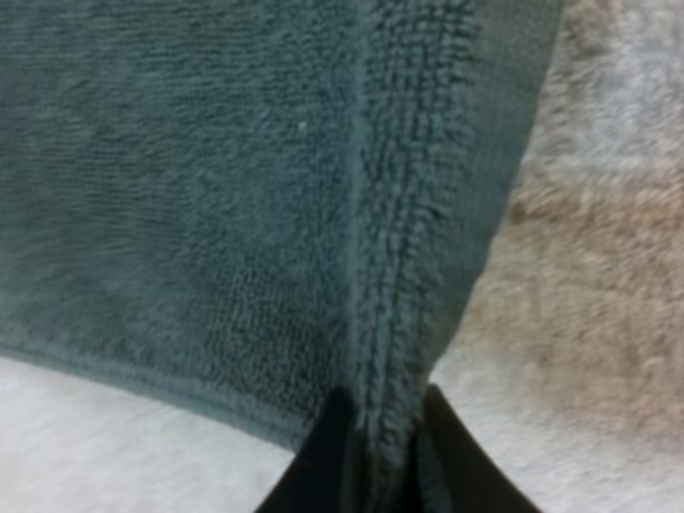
Is pixel <622, 233> nearer the camera than pixel <144, 449>, or is it the reverse? The nearer one is pixel <622, 233>.
I want to know how far pixel <206, 459> is from the camera. (in cm) Maybe 20.6 cm.
Can you tell how far pixel <200, 469> is from the camera in cm? It's 20.9 cm away.
I want to know how far pixel <15, 371> is from the camera. (in cm) Looks like 22.3 cm.
Depth-wise, pixel <547, 237> or pixel <195, 456>: which comes first? The nearer one is pixel <547, 237>.
